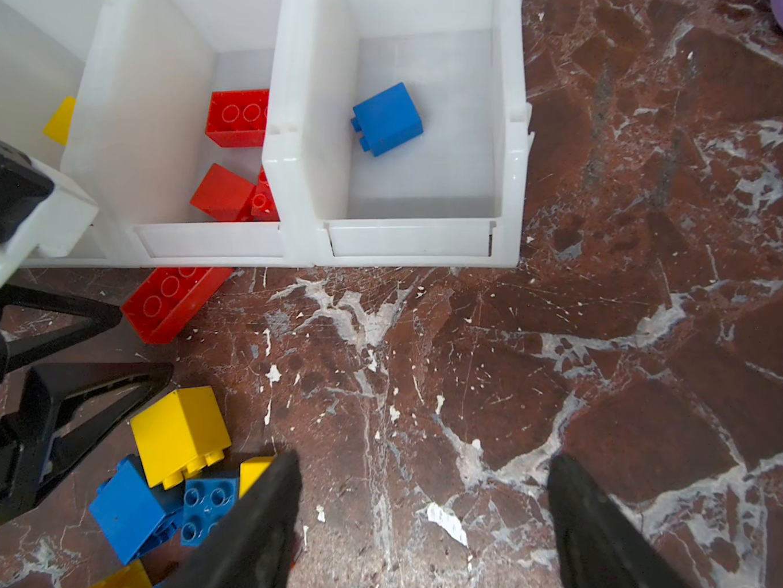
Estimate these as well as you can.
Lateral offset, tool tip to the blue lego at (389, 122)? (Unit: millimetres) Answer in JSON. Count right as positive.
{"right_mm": -24}
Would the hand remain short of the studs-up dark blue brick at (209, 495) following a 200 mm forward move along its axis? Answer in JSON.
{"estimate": false}
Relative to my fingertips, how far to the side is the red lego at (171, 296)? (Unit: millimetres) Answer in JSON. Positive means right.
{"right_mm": -163}
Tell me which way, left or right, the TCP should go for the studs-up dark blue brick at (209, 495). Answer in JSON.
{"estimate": "left"}
